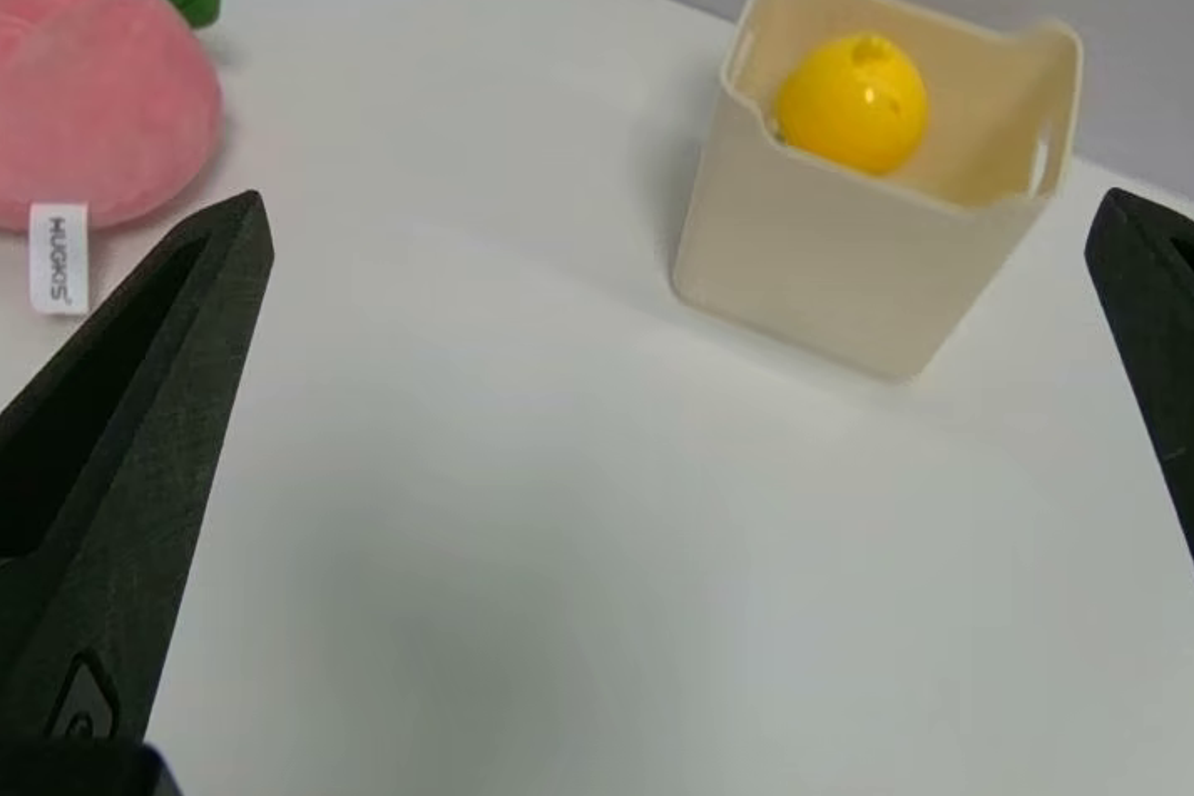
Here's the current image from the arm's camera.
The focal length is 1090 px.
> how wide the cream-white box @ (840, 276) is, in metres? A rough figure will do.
It's about 0.11 m across.
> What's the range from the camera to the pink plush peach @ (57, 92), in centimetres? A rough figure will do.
About 40 cm.
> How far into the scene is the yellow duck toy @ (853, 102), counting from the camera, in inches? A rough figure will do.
That's 15 in.
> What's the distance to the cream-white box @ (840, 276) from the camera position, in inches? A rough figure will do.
Estimated at 16 in.
